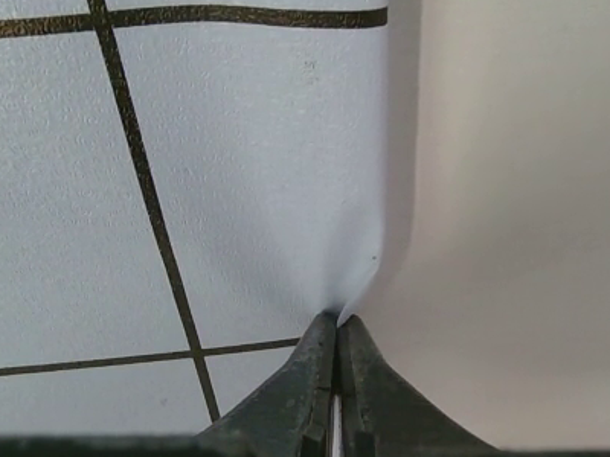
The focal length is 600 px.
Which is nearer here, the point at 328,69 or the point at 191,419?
the point at 328,69

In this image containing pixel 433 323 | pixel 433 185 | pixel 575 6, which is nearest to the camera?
pixel 575 6

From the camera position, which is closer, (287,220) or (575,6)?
(575,6)

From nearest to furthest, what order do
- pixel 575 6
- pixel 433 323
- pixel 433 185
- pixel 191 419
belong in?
1. pixel 575 6
2. pixel 433 185
3. pixel 433 323
4. pixel 191 419

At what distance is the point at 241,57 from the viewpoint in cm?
11.4

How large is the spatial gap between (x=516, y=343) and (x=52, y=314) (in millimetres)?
124

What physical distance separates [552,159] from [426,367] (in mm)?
70

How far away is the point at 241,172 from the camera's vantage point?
0.129 m

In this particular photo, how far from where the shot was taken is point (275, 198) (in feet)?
0.435

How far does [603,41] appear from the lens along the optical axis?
0.108 metres

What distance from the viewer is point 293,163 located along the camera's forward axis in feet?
0.415

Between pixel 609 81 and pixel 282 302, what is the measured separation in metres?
0.089

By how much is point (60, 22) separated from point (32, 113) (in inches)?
0.82

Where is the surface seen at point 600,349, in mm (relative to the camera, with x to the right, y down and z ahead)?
(84, 34, 163)

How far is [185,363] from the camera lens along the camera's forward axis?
0.168 m

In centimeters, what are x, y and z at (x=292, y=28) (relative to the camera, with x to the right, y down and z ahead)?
(-0.2, -3.6, 11.0)

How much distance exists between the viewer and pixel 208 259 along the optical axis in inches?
5.69

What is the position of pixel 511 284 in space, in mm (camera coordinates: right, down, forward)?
(52, 14, 146)

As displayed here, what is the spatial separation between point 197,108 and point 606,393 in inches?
5.80

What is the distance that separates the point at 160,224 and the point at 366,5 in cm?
6.7

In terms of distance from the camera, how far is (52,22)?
112mm

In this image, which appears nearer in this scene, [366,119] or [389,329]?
[366,119]

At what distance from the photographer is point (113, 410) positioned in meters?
0.183
